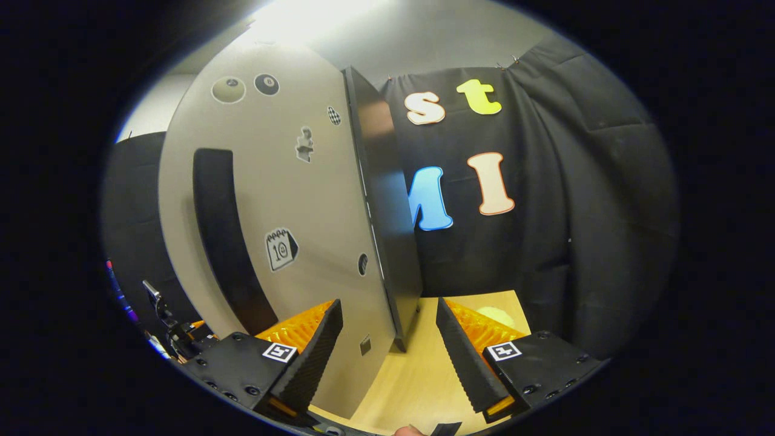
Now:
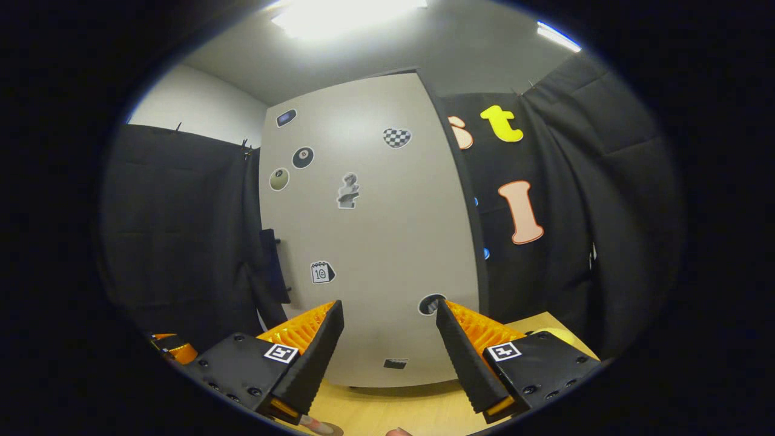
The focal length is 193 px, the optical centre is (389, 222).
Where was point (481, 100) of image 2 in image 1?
[459, 74]
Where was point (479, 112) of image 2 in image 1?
[456, 86]
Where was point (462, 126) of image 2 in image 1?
[436, 100]
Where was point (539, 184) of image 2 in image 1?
[516, 157]
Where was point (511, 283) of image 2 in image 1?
[479, 258]
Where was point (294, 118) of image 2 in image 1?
moved
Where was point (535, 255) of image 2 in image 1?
[505, 228]
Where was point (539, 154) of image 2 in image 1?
[519, 126]
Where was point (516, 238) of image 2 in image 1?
[483, 209]
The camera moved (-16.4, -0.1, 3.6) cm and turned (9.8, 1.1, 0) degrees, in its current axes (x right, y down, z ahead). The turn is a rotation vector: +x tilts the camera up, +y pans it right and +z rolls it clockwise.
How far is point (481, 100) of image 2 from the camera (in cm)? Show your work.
In image 1: (459, 74)
Lens distortion: too large to triangulate
Estimated depth ≈ 81.5 cm
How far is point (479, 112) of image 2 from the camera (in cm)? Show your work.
In image 1: (456, 86)
Lens distortion: too large to triangulate
Estimated depth ≈ 81.2 cm
